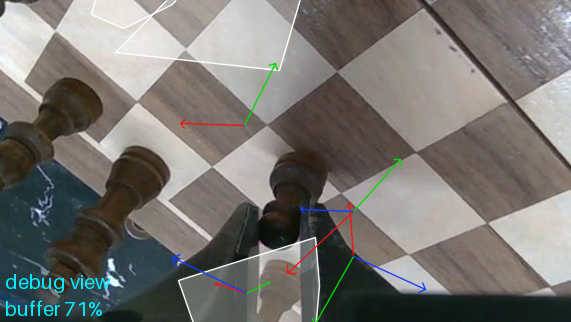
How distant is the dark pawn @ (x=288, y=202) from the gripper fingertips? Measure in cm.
0.4
